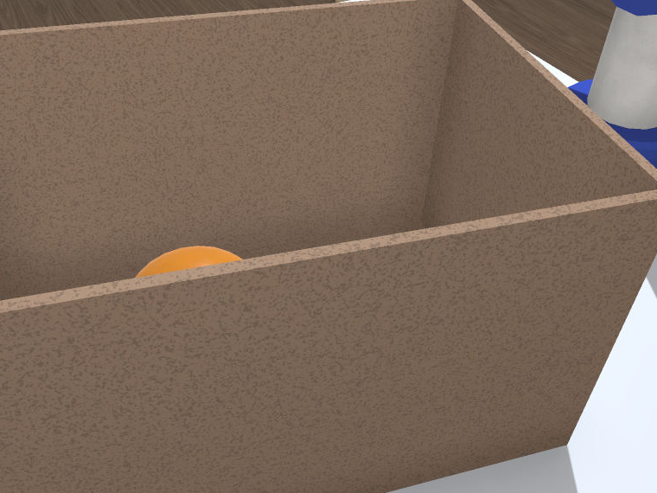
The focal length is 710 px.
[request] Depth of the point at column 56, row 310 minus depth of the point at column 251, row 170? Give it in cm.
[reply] -22.8
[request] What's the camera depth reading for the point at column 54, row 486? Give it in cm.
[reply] 27.5
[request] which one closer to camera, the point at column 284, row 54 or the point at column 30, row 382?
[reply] point at column 30, row 382
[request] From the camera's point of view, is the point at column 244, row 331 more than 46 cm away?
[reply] no
